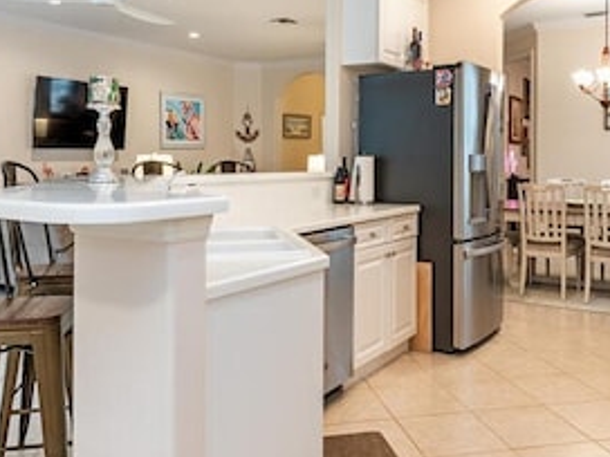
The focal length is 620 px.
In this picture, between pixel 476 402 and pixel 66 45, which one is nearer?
pixel 476 402

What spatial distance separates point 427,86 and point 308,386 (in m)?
2.43

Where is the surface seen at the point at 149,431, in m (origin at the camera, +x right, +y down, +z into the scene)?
(-0.31, 0.40, 1.33)

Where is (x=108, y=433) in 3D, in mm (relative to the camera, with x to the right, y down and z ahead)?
(-411, 423, 1402)

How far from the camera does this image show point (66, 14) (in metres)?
6.58

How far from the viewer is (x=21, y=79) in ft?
22.2

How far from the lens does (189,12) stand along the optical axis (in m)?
6.51

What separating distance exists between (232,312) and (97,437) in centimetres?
38

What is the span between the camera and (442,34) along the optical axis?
14.6 feet

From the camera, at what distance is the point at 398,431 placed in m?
2.83

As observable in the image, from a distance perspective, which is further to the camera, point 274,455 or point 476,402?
point 476,402

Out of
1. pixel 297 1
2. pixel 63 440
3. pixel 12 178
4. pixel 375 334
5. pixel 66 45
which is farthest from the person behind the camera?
pixel 66 45

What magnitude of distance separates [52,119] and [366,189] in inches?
180

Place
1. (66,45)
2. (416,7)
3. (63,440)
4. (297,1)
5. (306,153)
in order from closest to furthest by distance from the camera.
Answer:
(63,440)
(416,7)
(297,1)
(66,45)
(306,153)

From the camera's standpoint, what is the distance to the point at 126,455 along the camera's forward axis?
4.53 ft

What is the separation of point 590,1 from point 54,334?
21.0ft

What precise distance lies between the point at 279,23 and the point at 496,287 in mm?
4303

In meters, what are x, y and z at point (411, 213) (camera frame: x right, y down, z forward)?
(0.65, -0.10, 3.74)

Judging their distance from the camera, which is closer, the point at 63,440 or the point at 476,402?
the point at 63,440

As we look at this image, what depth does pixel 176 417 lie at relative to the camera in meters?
1.31

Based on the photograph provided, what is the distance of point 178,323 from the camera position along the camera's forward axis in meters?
1.28

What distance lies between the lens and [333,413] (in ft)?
10.0

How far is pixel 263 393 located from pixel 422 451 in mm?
1280
